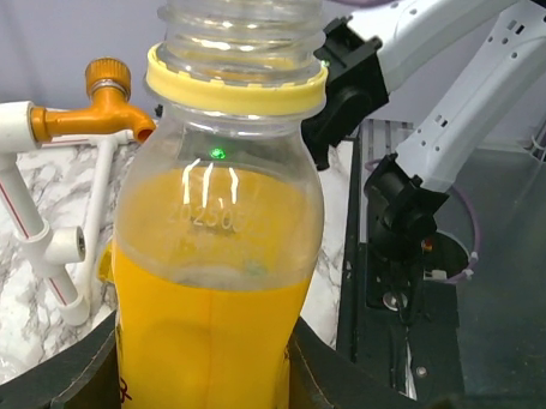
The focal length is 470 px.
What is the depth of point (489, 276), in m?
0.63
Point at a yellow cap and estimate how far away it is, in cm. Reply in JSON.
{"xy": [199, 94], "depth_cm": 6.9}
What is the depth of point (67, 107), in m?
0.95
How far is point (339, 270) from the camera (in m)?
0.65
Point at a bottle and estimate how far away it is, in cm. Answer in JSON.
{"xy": [216, 242], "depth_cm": 7.8}
